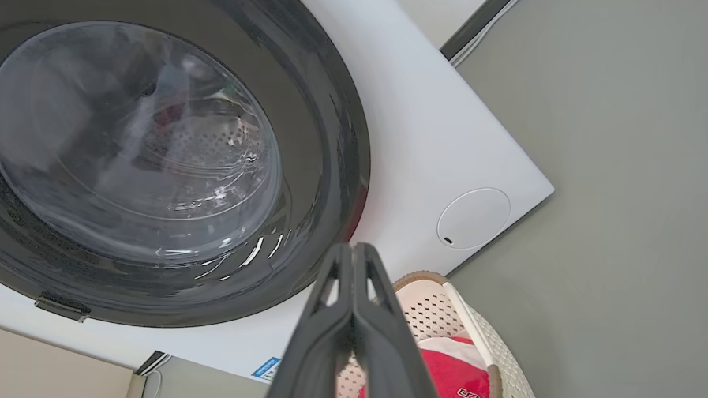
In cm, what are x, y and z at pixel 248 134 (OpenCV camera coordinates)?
(-13.6, -8.2, 50.3)

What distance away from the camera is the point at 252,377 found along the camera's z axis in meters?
0.751

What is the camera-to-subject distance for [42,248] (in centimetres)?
48.8

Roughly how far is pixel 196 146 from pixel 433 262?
16.17 inches

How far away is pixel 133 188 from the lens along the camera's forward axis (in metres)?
0.515

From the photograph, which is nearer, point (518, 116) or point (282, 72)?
point (282, 72)

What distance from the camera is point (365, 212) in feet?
1.863

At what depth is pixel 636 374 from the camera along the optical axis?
41.5 cm

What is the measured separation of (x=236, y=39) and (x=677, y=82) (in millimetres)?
612

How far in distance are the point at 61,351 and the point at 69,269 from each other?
136.3 centimetres

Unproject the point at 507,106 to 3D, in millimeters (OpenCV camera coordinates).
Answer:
(312, -187, 804)

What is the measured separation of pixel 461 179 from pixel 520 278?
0.576 feet

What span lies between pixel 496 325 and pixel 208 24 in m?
0.534

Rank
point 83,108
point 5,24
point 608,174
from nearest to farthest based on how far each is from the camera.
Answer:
point 5,24 < point 83,108 < point 608,174

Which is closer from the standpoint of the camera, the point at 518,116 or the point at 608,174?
the point at 608,174

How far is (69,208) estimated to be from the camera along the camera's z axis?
49.7 centimetres

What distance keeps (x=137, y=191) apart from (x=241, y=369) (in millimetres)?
398

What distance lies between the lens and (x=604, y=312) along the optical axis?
475 mm

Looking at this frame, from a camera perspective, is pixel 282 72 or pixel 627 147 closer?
pixel 282 72

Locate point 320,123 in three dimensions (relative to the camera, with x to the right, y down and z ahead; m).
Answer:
(-0.038, -0.085, 0.448)

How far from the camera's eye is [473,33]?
42.13 inches

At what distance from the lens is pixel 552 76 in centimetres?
75.7

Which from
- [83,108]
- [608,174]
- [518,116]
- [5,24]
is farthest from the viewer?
[518,116]
